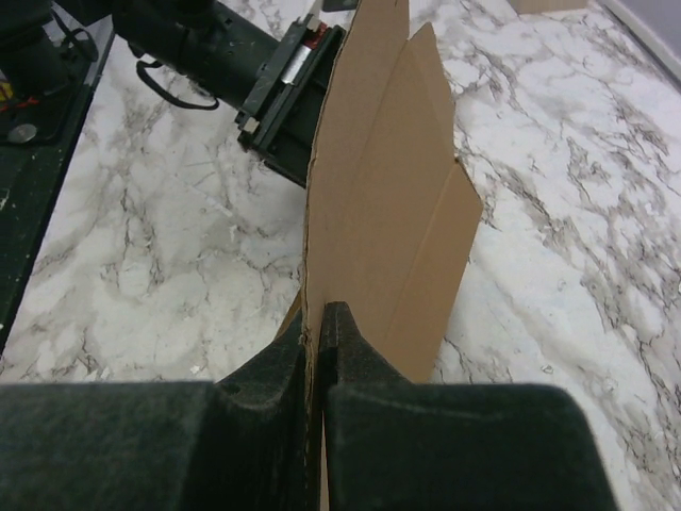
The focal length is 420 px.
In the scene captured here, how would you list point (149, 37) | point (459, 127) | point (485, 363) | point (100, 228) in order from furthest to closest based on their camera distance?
point (459, 127) > point (100, 228) > point (485, 363) > point (149, 37)

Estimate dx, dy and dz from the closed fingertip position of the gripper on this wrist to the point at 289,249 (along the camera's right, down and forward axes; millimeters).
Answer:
(-40, -25, 225)

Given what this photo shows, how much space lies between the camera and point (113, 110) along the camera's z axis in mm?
486

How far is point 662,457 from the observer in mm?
279

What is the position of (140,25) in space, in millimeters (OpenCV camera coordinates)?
(-132, -152, 271)

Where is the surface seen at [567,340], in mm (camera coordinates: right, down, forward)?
(176, 65, 325)

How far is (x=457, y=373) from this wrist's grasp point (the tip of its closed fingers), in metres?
0.199

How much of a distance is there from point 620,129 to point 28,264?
61.5 cm

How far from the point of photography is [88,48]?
1.770 ft

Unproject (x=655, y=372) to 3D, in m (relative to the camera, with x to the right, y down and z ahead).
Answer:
(0.235, 0.086, 0.311)

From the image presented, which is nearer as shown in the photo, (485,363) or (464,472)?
(464,472)

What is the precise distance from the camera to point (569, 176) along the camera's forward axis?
1.384ft

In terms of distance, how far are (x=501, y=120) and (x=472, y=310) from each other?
0.810 feet

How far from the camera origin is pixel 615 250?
371 mm

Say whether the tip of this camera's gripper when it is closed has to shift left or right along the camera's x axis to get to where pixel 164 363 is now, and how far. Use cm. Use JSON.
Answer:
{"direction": "left", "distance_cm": 12.9}

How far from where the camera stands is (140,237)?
0.383m

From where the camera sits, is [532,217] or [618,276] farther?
[532,217]

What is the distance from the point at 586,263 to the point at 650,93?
0.288m

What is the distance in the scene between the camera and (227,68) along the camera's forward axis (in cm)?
27.8

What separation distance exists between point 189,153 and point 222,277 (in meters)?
0.165

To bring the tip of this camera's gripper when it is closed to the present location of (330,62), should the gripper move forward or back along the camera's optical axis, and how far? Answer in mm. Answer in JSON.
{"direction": "forward", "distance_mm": 133}

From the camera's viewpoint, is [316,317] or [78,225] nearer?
[316,317]

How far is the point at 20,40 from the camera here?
440 millimetres

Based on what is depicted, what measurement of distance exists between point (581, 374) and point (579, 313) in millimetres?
52

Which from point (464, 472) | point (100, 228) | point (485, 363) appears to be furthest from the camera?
point (100, 228)

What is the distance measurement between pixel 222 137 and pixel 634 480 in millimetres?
463

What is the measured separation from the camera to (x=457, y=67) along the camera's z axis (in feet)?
1.726
